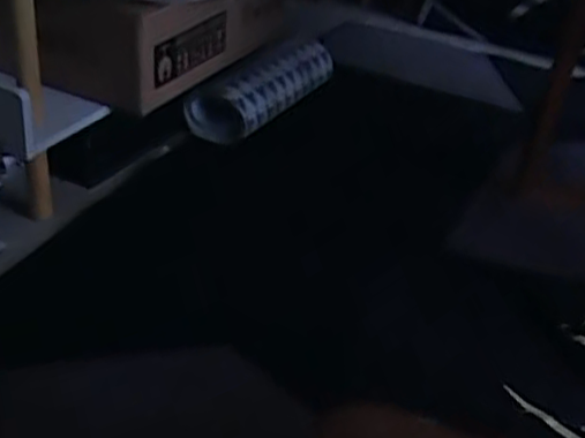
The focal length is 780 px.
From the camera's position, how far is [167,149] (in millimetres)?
1164

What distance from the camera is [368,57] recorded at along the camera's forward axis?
1.450 meters

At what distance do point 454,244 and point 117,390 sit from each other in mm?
492

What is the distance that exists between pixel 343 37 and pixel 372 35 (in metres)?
0.078

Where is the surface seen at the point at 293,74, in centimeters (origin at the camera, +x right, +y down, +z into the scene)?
(0.2, -22.9, 124.3)

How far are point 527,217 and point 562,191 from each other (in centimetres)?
7.2

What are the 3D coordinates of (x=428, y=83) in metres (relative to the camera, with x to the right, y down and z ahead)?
(0.252, -0.251, 1.465)

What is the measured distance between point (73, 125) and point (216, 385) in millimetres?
358

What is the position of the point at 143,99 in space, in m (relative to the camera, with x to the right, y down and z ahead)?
(-0.173, -0.139, 0.906)

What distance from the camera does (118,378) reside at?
31.01 inches

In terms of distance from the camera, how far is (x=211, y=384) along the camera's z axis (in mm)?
836

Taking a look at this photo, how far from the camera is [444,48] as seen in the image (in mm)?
1561

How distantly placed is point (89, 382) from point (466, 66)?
41.21 inches

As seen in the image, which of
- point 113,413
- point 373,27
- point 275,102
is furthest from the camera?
point 373,27

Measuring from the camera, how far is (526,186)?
1.136 m

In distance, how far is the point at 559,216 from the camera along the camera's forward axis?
3.637ft

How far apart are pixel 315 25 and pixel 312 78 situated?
147mm

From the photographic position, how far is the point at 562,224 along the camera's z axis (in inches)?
43.41

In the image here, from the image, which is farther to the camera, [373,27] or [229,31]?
[373,27]

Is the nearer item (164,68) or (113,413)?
(113,413)

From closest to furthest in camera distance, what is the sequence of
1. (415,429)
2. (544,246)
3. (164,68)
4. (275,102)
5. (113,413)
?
(415,429)
(113,413)
(164,68)
(544,246)
(275,102)

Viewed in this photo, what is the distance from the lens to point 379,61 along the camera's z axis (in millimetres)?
1448
